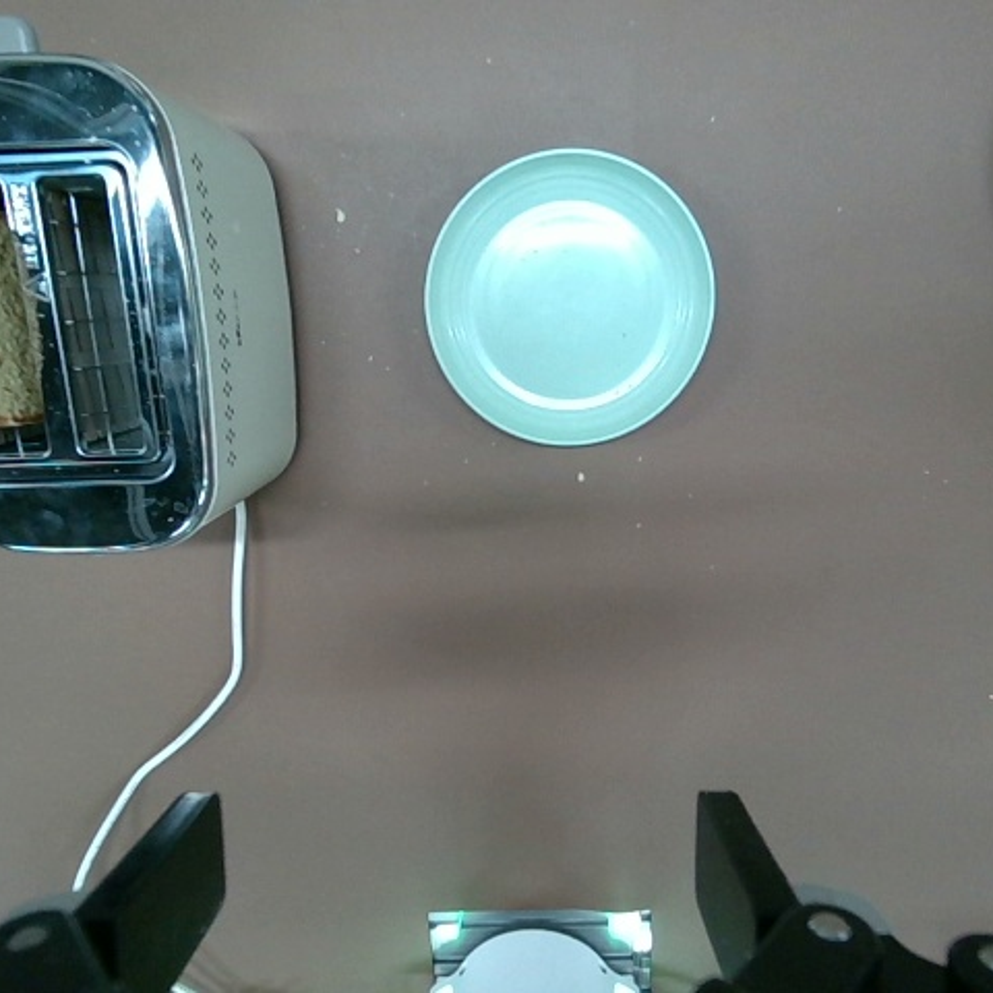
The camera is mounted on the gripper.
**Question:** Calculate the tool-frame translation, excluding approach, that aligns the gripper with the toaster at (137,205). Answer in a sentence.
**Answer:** In the gripper's own frame, pointing the fingers straight at the toaster at (137,205) calls for a shift of 17.6 centimetres left and 18.9 centimetres up.

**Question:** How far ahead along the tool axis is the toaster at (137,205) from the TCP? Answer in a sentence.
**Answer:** Depth-wise, along the approach, the toaster at (137,205) lies in front of the fingers by 24.5 centimetres.

